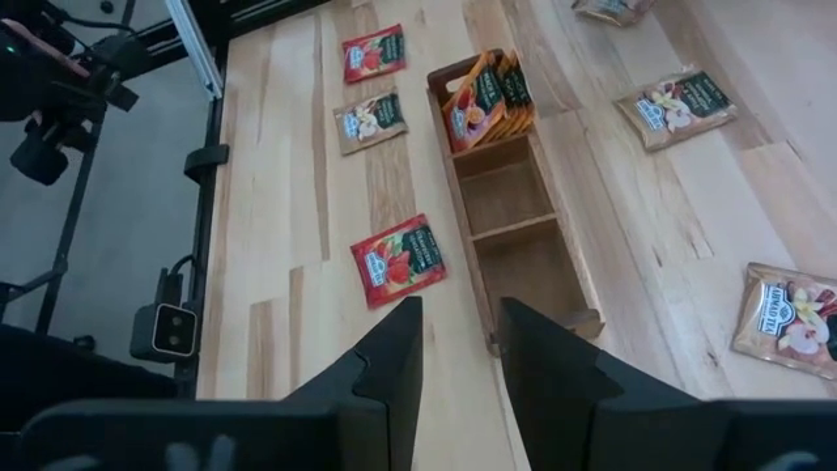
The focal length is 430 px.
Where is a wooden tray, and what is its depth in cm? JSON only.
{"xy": [518, 257], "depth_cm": 34.4}
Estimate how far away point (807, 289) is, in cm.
28.3
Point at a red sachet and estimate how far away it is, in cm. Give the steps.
Position in the image: (396, 255)
Opposite edges: (361, 277), (436, 245)
Span in pixels = √((436 − 361)² + (277 − 245)²) = 82 px
True span ≈ 7.3 cm
Depth = focal length × true span / span in pixels = 430 × 7.3 / 82 = 38.3 cm
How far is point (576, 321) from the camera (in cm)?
26.1
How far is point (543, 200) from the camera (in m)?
0.340
